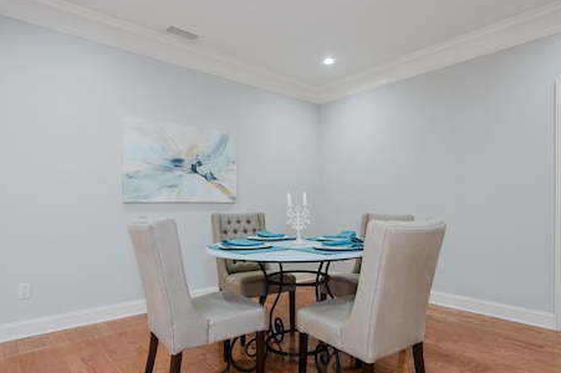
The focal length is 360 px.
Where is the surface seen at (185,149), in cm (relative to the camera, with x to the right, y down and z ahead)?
(-95, -37, 377)

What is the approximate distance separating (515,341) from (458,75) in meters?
2.49

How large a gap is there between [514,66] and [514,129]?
1.87 ft

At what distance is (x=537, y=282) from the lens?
2.78 meters

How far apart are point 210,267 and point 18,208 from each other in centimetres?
173

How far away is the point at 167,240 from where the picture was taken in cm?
176

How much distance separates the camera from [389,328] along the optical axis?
158 centimetres

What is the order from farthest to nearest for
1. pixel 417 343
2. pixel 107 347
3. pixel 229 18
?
pixel 229 18 > pixel 107 347 > pixel 417 343

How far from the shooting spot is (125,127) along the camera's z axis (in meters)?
3.43

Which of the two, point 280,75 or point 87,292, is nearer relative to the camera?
point 87,292

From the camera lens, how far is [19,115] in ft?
9.83

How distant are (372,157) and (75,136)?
302 cm

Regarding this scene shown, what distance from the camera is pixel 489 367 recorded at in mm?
2111

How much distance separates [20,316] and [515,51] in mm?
4659

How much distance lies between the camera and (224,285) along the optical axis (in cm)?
281

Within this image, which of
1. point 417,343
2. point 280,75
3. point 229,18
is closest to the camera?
point 417,343

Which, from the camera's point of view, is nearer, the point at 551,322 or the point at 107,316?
the point at 551,322

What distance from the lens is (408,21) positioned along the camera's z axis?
3085mm

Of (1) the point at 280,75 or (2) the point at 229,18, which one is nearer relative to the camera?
(2) the point at 229,18

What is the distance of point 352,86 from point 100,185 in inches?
120

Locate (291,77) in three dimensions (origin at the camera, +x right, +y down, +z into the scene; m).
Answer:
(0.16, -1.37, 4.55)

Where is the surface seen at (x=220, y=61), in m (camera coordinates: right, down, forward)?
(-0.63, -1.36, 4.02)

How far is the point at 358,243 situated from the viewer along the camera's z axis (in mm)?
2287
